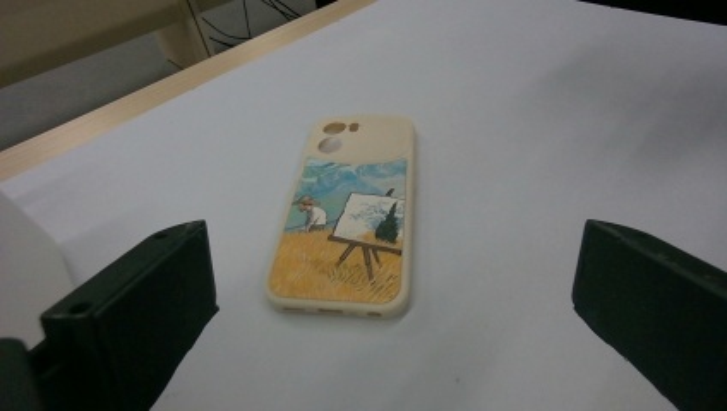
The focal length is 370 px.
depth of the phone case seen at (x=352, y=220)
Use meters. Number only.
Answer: 0.230
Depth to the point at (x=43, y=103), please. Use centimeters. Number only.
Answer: 180.6
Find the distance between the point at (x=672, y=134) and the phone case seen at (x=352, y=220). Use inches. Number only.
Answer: 9.9
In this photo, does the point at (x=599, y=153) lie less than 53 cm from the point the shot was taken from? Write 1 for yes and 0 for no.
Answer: 1
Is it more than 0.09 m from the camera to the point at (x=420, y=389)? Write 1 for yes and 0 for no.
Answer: 1
